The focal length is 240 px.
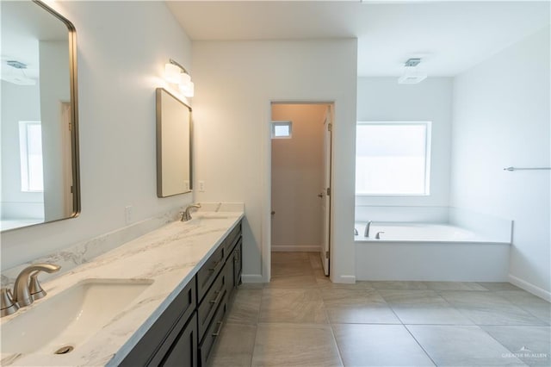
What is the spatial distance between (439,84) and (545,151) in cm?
180

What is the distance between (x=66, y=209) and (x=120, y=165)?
462 mm

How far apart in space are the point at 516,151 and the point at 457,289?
168 cm

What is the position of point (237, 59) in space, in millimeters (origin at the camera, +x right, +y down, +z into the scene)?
(-424, -1369, 2697)

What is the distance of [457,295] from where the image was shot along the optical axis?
254 centimetres

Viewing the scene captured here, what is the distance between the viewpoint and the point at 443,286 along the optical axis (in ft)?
8.97

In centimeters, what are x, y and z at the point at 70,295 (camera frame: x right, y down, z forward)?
(-80, 44, 94)

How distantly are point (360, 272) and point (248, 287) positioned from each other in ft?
4.30

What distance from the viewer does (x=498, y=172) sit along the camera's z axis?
2.97 meters

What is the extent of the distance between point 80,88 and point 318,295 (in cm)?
254

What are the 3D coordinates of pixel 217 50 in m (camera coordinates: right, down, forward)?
(-0.64, -1.47, 2.69)

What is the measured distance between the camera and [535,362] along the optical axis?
5.46 feet

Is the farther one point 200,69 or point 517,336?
point 200,69

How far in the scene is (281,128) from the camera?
3928mm

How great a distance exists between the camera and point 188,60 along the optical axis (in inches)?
102

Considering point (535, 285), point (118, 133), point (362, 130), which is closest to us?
point (118, 133)

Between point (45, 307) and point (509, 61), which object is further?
point (509, 61)

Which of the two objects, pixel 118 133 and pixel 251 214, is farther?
pixel 251 214

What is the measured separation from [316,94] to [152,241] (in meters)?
2.15

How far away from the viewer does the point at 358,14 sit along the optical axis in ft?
7.30

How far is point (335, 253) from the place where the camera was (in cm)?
277

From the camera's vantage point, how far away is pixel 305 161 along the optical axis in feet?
12.9

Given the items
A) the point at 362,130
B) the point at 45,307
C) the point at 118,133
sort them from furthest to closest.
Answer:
the point at 362,130
the point at 118,133
the point at 45,307
